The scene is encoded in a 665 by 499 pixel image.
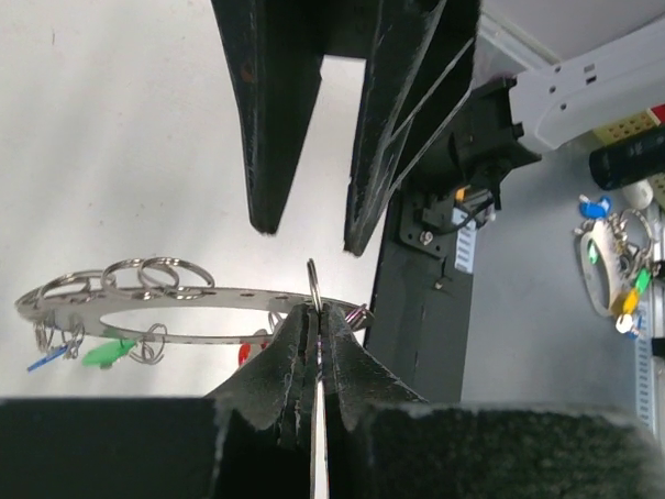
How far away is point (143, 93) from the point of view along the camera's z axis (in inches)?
16.38

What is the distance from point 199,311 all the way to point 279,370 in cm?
32.7

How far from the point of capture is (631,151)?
2.275 feet

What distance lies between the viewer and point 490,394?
0.539 metres

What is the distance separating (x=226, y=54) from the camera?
14.4 centimetres

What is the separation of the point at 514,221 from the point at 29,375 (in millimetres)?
552

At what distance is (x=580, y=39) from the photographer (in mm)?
681

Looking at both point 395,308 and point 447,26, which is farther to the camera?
point 395,308

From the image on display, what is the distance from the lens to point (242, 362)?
1.332 ft

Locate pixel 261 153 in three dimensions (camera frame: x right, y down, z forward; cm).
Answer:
(-2.3, -3.1, 15.5)

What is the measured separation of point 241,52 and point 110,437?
132 millimetres

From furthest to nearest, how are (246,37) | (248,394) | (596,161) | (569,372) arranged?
1. (596,161)
2. (569,372)
3. (246,37)
4. (248,394)

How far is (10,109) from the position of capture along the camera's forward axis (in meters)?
0.362

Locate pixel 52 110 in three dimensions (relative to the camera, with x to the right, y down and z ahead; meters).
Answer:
(-0.225, -0.111, 0.377)

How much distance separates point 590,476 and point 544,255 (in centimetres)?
66.2

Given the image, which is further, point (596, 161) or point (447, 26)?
point (596, 161)

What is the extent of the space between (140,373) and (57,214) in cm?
13.8

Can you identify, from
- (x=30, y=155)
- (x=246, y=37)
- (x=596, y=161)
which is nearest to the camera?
(x=246, y=37)

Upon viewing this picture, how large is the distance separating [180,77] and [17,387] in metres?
0.289

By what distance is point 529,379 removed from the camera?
0.574 m

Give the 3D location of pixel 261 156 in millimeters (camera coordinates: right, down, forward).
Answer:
(-23, -30, 155)

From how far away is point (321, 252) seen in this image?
1.536ft
